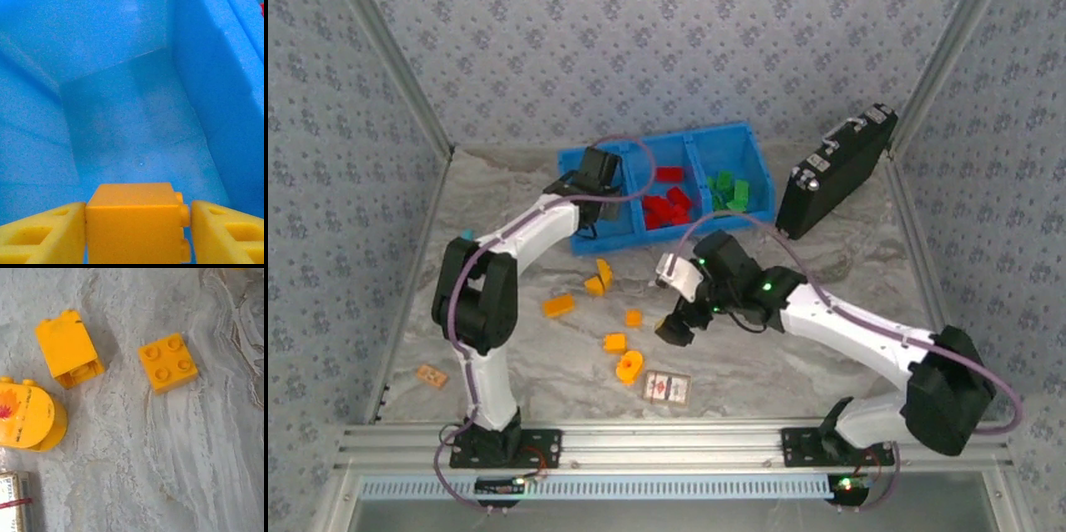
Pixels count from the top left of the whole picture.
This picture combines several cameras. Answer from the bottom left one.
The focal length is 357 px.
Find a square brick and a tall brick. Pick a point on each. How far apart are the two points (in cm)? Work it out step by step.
Square brick: at (168, 362), depth ≈ 23.8 cm
Tall brick: at (67, 348), depth ≈ 23.1 cm
Difference across the image ≈ 6.6 cm
Depth difference = 23.8 - 23.1 = 0.7 cm
Straight-line distance = sqrt(difference across the image^2 + depth difference^2) = sqrt(6.6^2 + 0.7^2) = 6.6 cm
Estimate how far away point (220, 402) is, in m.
0.247
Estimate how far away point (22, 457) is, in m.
0.240
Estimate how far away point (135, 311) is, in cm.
27.2
